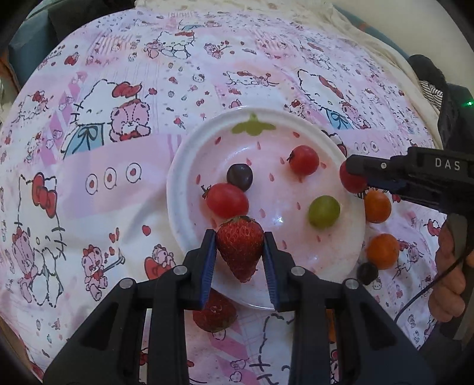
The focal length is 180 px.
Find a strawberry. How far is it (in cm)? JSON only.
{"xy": [239, 238], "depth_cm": 10.7}
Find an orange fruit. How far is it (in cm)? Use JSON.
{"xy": [382, 249], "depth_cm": 14.7}
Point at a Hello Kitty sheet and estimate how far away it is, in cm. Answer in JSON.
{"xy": [92, 134], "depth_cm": 13.0}
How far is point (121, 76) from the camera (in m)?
0.176
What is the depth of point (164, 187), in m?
0.140
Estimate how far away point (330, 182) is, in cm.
19.3
